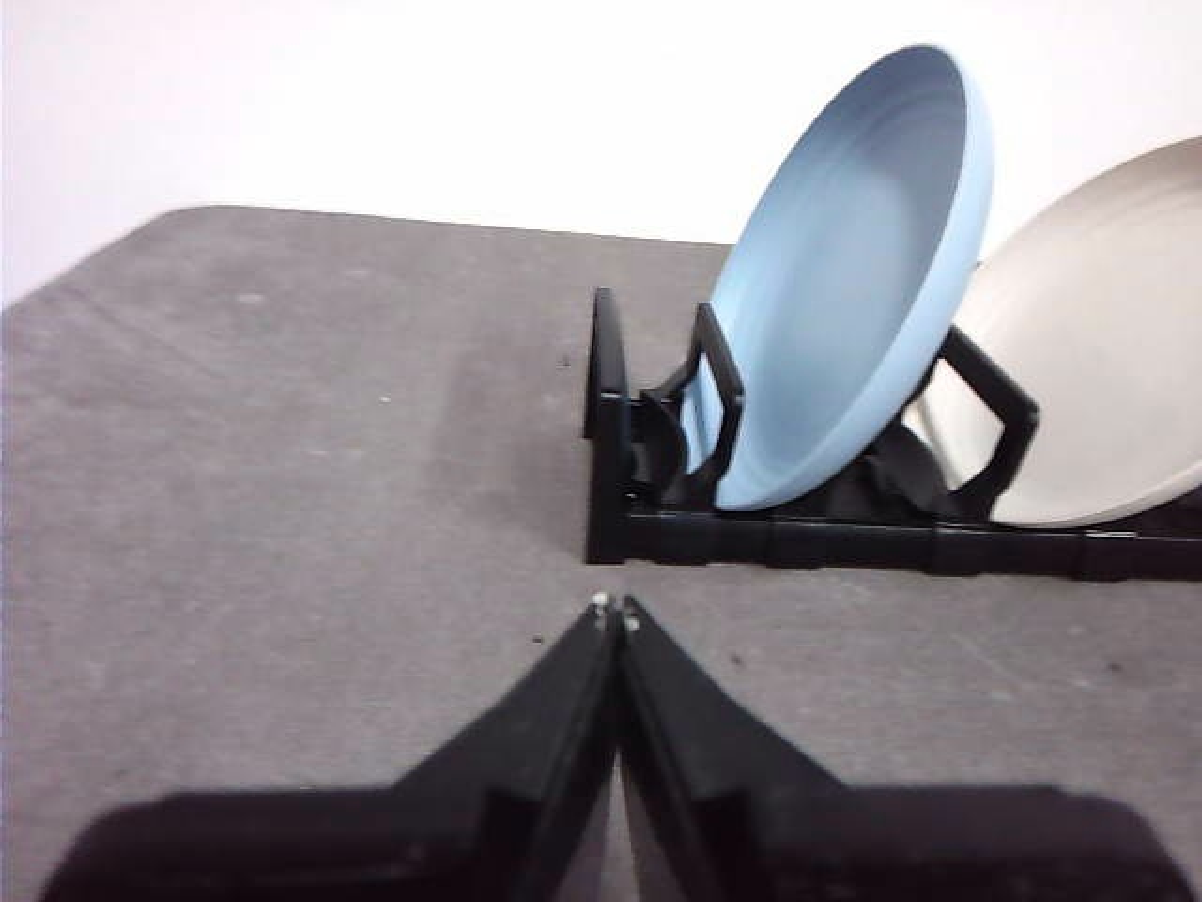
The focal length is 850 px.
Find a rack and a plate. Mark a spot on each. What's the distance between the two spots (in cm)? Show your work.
Rack: at (887, 512), depth ≈ 38.0 cm
Plate: at (846, 273), depth ≈ 37.5 cm
Offset across the image ≈ 10.7 cm
Depth offset = 38.0 - 37.5 = 0.5 cm
Straight-line distance = √(offset across the image² + depth offset²) = √(10.7² + 0.5²) = 10.7 cm
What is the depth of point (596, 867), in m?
0.108
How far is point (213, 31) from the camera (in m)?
0.670
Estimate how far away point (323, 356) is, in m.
0.503
